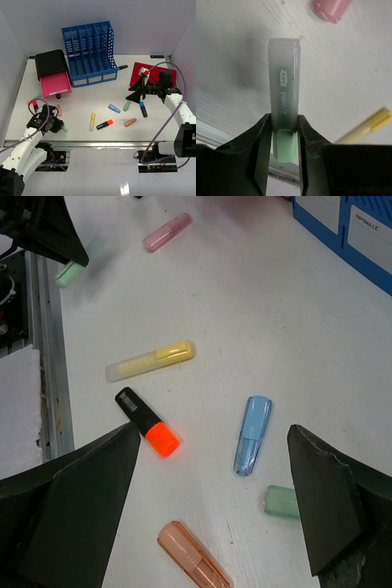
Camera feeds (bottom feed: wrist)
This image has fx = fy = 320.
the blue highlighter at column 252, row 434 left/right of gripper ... right
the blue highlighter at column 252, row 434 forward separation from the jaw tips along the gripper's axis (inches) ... 3.8
